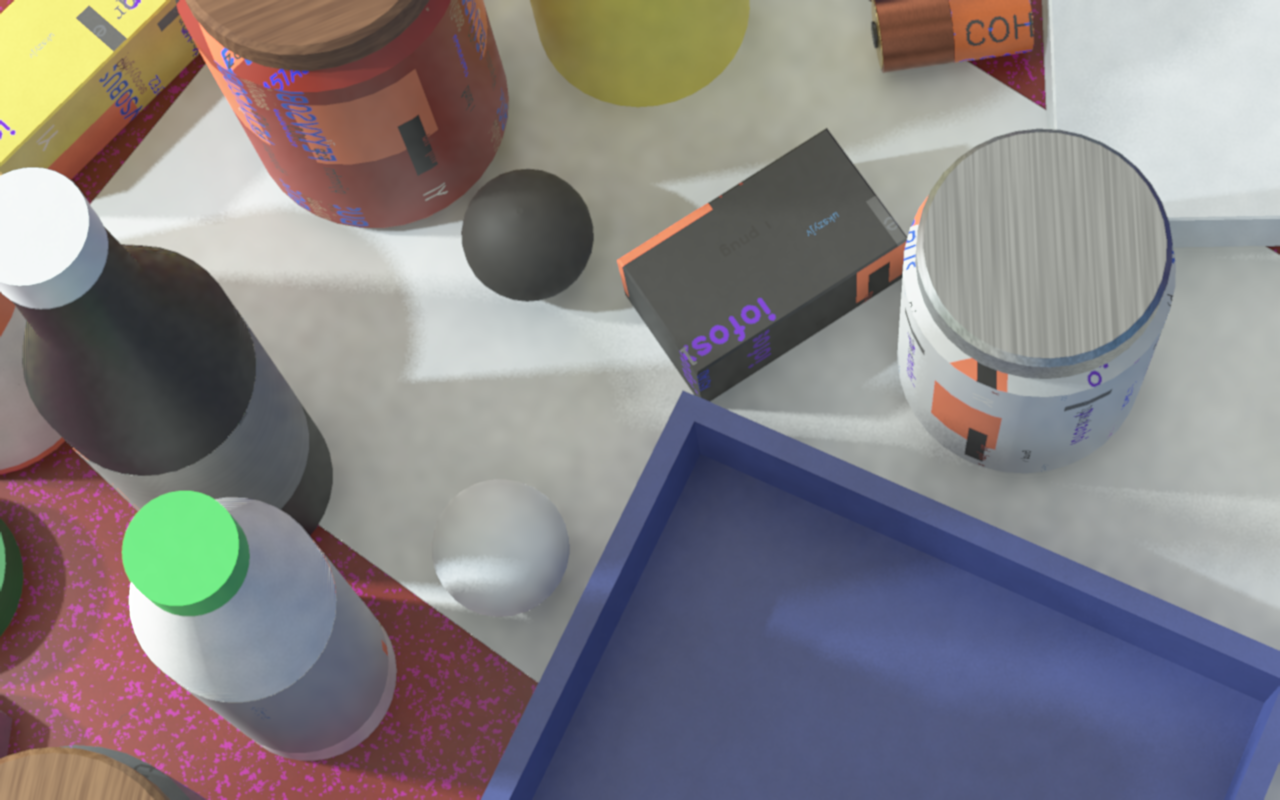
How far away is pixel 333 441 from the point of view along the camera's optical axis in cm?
83.2

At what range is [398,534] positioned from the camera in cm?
82.1

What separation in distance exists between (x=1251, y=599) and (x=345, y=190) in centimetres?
31.3

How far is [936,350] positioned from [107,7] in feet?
0.99

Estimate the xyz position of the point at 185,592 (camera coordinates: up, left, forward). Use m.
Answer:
(-0.049, 0.115, 0.645)

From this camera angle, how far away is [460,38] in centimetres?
76.8

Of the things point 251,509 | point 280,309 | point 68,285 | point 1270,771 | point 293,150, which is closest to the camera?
point 68,285

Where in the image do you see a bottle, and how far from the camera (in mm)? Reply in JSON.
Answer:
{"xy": [257, 623], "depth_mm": 674}

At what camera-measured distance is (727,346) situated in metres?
0.80

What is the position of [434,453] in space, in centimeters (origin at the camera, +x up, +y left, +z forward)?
(-1.7, 6.7, 82.8)

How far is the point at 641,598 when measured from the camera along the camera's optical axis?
806 millimetres

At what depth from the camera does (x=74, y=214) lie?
0.61 meters

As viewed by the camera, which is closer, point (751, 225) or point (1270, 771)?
point (1270, 771)

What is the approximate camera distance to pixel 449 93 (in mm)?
782

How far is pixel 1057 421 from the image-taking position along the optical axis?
75.2cm

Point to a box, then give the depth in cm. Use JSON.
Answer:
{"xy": [764, 266], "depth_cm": 80.2}

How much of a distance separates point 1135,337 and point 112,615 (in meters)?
0.34

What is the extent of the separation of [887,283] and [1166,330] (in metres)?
0.09

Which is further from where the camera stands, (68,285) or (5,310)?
(5,310)
